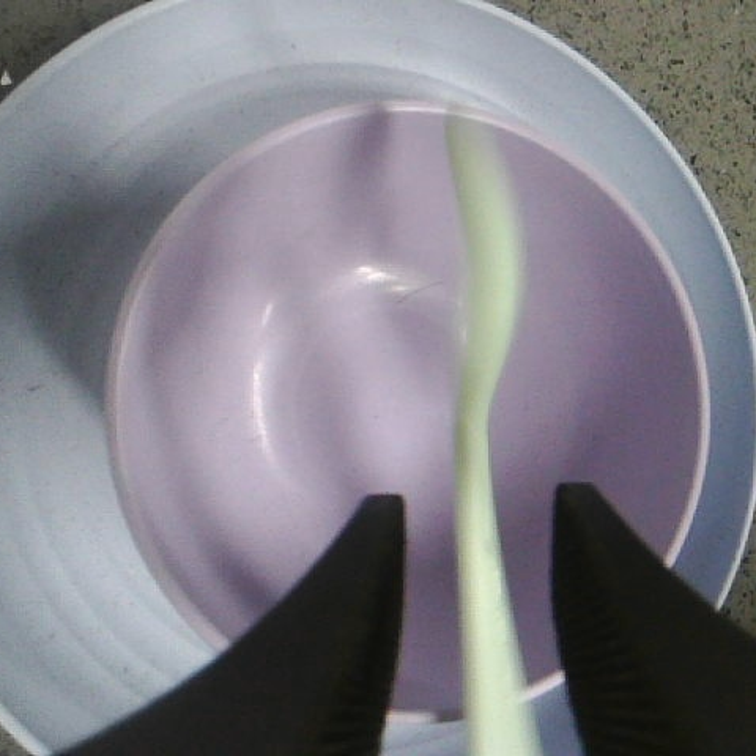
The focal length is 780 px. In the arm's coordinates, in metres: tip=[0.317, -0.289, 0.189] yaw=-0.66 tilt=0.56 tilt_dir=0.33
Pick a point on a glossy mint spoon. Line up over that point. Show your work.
Glossy mint spoon: at (498, 712)
Where the gripper would land: (350, 484)
Offset right in the picture ~ 0.018 m
Offset up in the picture ~ -0.040 m
Picture right, in the arm's axes = (cos(yaw), sin(yaw)) = (cos(-0.66), sin(-0.66)) = (0.790, -0.613)
Picture up, in the arm's axes = (-sin(yaw), cos(yaw)) = (0.613, 0.790)
Move = offset right * picture right + offset up * picture up = 0.018 * (0.790, -0.613) + (-0.040) * (0.613, 0.790) = (-0.010, -0.043) m
Target = tip + move = (0.317, -0.289) + (-0.010, -0.043) = (0.307, -0.332) m
Length of the move = sqrt((-0.010)**2 + (-0.043)**2) = 0.044 m
Lined up before moving (within 0.02 m)? 0.044 >= 0.02, so no
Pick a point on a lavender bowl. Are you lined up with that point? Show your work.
Lavender bowl: at (284, 369)
Where the gripper would land: (350, 484)
Offset right in the picture ~ -0.019 m
Offset up in the picture ~ 0.031 m
Picture right, in the arm's axes = (cos(yaw), sin(yaw)) = (cos(-0.66), sin(-0.66)) = (0.790, -0.613)
Picture up, in the arm's axes = (-sin(yaw), cos(yaw)) = (0.613, 0.790)
Move = offset right * picture right + offset up * picture up = -0.019 * (0.790, -0.613) + 0.031 * (0.613, 0.790) = (0.004, 0.036) m
Target = tip + move = (0.317, -0.289) + (0.004, 0.036) = (0.321, -0.253) m
Length of the move = sqrt(0.004**2 + 0.036**2) = 0.036 m
Lined up (within 0.02 m)? 0.036 >= 0.02, so no
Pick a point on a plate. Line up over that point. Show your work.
Plate: at (103, 140)
Where the gripper would land: (350, 484)
Offset right in the picture ~ -0.063 m
Offset up in the picture ~ 0.085 m
Picture right, in the arm's axes = (cos(yaw), sin(yaw)) = (cos(-0.66), sin(-0.66)) = (0.790, -0.613)
Picture up, in the arm's axes = (-sin(yaw), cos(yaw)) = (0.613, 0.790)
Move = offset right * picture right + offset up * picture up = -0.063 * (0.790, -0.613) + 0.085 * (0.613, 0.790) = (0.002, 0.106) m
Target = tip + move = (0.317, -0.289) + (0.002, 0.106) = (0.319, -0.183) m
Length of the move = sqrt(0.002**2 + 0.106**2) = 0.106 m
Lined up before moving (within 0.02 m)? 0.106 >= 0.02, so no
